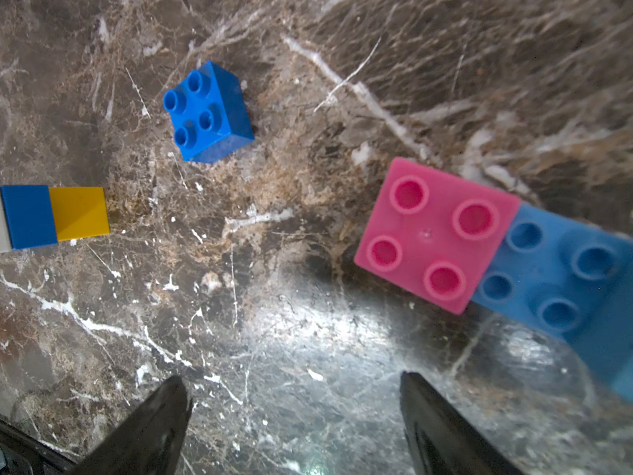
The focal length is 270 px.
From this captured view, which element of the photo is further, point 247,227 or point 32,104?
point 32,104

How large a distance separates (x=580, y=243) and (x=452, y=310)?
1.49 inches

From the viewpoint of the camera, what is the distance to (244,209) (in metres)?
0.142

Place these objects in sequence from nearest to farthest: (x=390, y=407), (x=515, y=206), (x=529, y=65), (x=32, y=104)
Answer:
(x=515, y=206) → (x=529, y=65) → (x=390, y=407) → (x=32, y=104)

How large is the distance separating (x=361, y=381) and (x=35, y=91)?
305mm

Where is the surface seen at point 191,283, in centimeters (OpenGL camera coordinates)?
(-7.9, -2.7, -16.4)

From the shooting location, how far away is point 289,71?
0.122 metres

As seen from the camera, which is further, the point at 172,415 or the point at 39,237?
the point at 39,237

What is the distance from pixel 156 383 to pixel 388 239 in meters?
0.208

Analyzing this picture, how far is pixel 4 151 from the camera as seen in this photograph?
22.5 centimetres

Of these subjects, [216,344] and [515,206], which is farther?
[216,344]

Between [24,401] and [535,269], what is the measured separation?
492 millimetres

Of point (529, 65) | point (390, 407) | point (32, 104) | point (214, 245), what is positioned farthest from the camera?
point (32, 104)

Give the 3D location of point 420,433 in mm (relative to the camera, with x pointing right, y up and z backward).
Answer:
(31, -56, -86)

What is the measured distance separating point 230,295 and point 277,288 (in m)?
0.033

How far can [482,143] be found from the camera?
102mm

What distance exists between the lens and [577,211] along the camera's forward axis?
96mm

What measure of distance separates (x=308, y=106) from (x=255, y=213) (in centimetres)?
5.5

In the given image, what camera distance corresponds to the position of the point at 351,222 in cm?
12.3

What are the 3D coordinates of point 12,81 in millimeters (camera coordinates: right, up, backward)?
(-257, 123, -203)

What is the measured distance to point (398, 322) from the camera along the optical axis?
0.404 feet

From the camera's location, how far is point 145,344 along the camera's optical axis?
0.624ft

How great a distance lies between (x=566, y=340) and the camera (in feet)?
0.283
